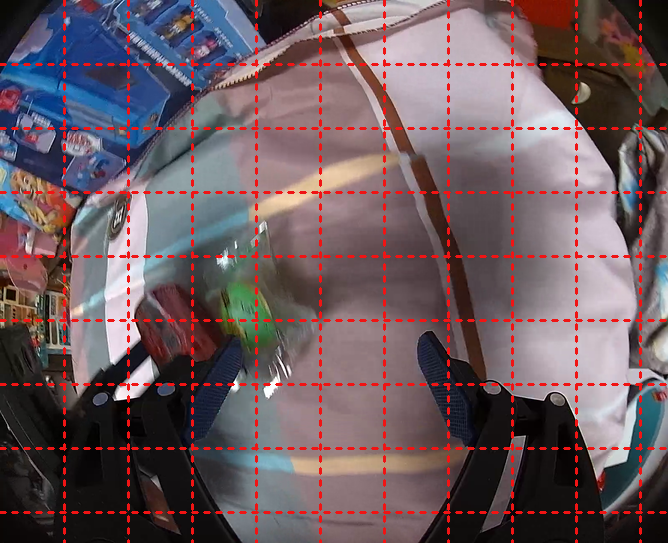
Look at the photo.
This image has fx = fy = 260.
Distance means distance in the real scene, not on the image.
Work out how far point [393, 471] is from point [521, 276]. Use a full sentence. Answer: Measured in 3D, the distance from point [393, 471] to point [521, 276] is 6.0 inches.
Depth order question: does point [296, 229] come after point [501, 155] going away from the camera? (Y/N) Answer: Y
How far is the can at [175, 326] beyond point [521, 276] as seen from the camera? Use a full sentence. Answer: From the viewpoint, the can at [175, 326] is farther than point [521, 276] by approximately 1.4 inches.
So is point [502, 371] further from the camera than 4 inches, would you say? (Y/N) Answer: Y
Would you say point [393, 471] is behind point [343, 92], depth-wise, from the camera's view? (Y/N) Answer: N
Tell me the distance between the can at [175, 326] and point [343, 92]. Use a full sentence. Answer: The can at [175, 326] and point [343, 92] sit about 8.7 inches from each other.
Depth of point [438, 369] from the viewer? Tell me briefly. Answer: Looking through the camera, point [438, 369] is about 3.4 inches away.
